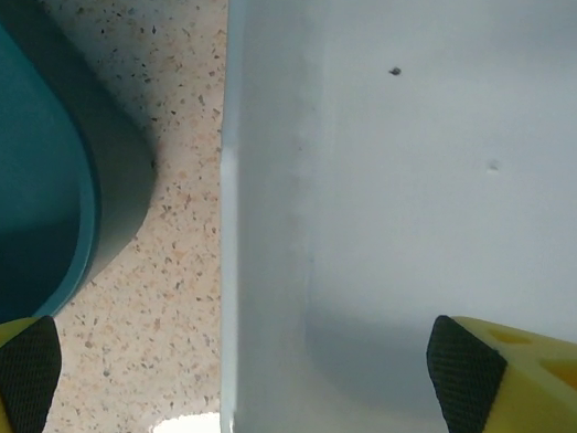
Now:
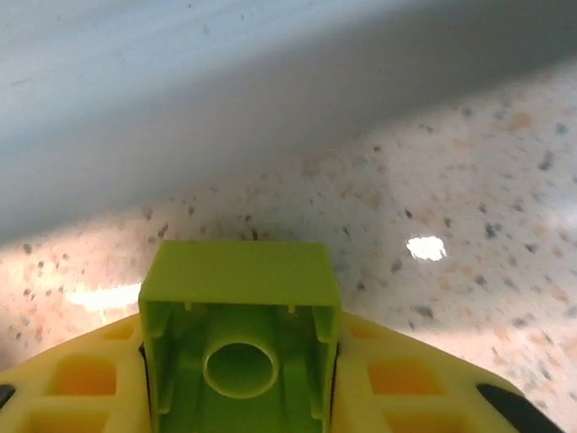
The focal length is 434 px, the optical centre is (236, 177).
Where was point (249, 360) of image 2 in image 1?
out of view
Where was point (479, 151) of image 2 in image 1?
out of view
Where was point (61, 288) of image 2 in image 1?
out of view
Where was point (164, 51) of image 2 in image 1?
out of view
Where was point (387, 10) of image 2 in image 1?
out of view
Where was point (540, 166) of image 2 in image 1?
out of view
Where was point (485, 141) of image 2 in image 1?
out of view
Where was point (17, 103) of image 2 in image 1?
out of view
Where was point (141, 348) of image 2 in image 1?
on the gripper
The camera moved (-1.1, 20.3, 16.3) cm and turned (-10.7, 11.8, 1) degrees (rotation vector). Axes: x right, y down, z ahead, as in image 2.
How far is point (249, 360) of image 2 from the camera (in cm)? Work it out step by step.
Same point in image 1: out of view, so can't triangulate
Estimated depth ≈ 7.9 cm
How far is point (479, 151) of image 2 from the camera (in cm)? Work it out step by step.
Same point in image 1: out of view, so can't triangulate
Estimated depth ≈ 8.4 cm
